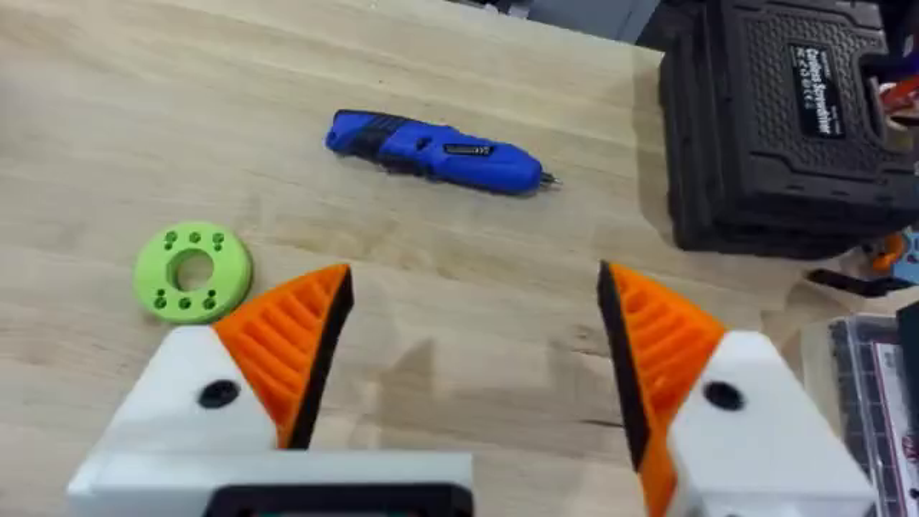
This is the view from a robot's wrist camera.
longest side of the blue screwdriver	8.7 inches.
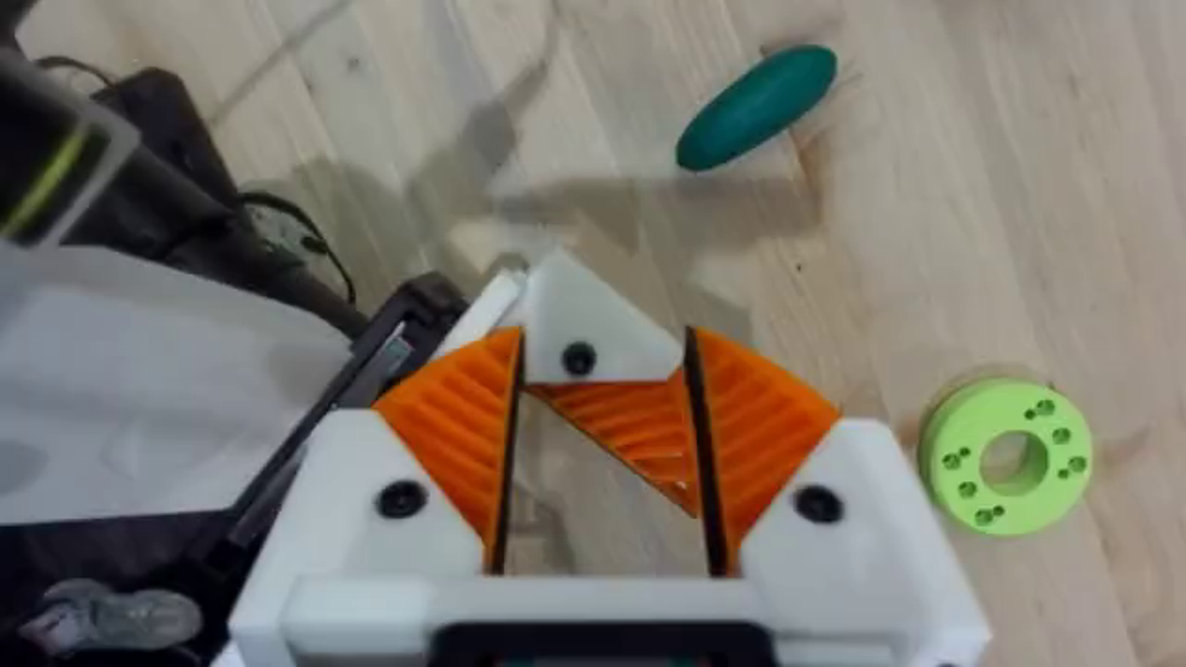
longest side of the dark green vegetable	3.5 inches.
